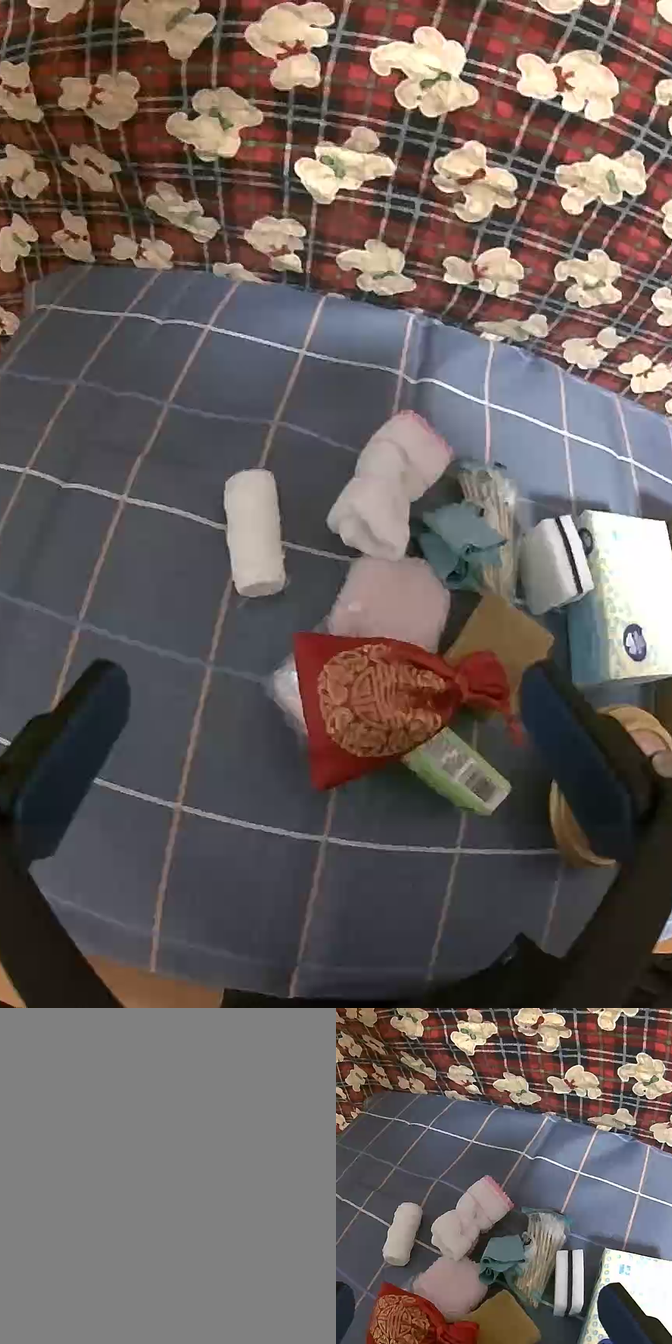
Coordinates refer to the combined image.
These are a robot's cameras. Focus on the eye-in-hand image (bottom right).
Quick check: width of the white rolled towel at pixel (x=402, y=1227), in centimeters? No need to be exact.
4 cm

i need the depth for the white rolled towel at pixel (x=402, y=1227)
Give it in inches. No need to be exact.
14 in

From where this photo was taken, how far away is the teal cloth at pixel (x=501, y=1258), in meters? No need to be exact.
0.29 m

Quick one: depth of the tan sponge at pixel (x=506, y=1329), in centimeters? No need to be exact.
26 cm

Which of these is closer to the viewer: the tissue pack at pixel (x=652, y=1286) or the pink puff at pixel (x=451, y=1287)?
the tissue pack

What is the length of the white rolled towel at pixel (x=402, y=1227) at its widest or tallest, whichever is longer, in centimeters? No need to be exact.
9 cm

